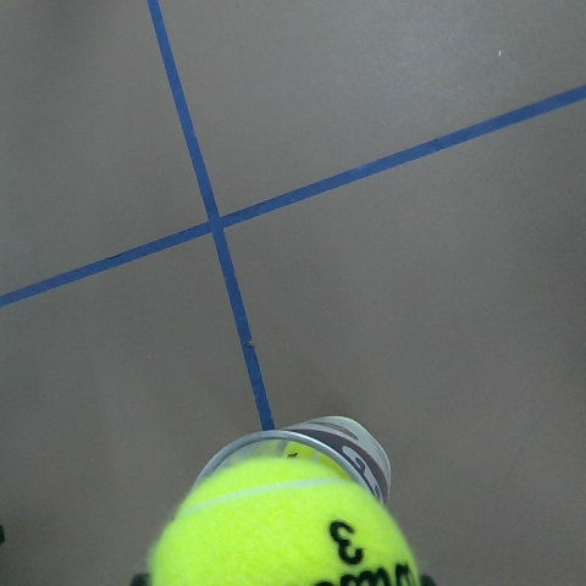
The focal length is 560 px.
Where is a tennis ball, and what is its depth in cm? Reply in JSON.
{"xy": [270, 521], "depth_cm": 11.6}
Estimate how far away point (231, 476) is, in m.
0.134
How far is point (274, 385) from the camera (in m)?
0.435
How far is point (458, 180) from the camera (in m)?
0.423
